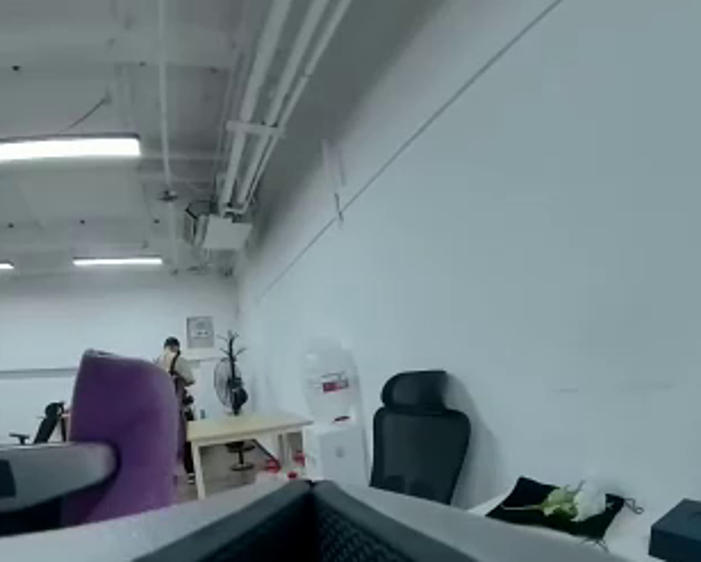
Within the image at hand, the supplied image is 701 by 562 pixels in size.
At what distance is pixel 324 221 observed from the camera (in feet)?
8.086

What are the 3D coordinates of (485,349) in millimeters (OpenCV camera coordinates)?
(479, 234, 1162)

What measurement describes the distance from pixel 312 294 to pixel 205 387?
3190 mm

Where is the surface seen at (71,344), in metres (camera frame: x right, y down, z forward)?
(-4.191, 0.907, 4.142)

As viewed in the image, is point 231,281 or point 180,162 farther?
point 231,281

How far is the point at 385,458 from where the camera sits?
1416 mm

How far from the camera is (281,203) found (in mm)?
3423

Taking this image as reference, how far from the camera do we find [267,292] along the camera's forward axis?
393.6 cm

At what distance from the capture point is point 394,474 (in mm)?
1334

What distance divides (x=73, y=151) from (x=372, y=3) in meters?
2.200

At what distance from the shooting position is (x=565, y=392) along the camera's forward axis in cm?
87.5

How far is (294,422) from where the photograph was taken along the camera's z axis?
2.633 meters

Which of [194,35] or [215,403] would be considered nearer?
[194,35]

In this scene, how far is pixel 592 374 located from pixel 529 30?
104.6 centimetres

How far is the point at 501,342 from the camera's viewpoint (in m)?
1.097

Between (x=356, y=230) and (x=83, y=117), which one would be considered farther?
(x=83, y=117)

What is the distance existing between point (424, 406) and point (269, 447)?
141.60 inches

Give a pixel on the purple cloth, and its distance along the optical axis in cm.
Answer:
[124,431], 17.4 cm
